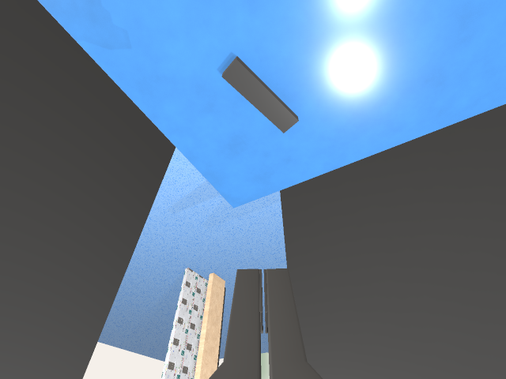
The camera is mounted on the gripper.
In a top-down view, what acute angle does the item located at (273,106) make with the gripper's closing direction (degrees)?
46°
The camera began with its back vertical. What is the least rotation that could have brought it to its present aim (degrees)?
46°
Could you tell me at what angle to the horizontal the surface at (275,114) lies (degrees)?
0°
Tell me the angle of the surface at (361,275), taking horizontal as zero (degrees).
90°
